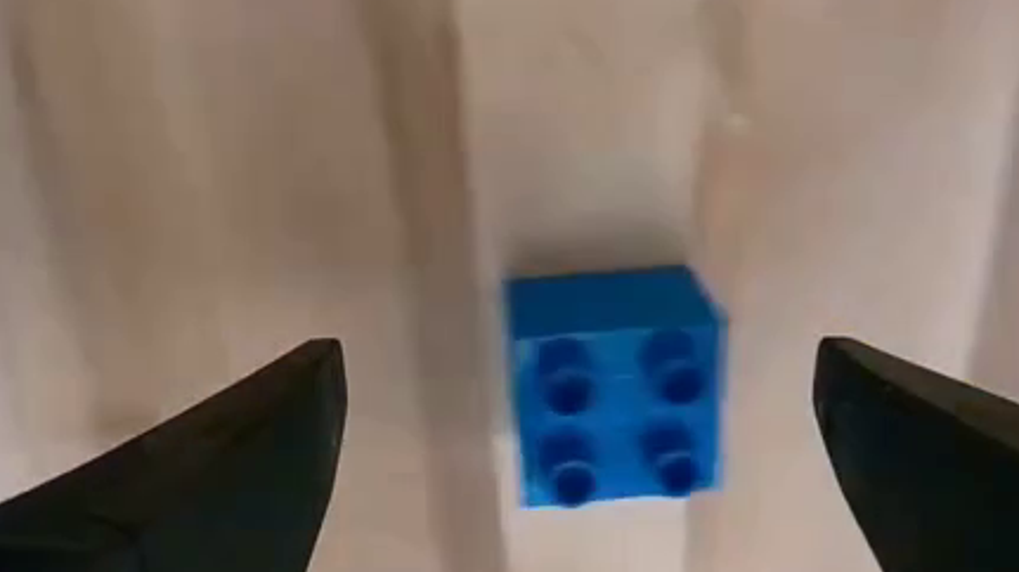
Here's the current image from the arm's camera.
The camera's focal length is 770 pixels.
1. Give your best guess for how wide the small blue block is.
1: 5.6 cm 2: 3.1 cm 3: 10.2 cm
2: 3.1 cm
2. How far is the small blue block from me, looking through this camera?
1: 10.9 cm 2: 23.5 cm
1: 10.9 cm
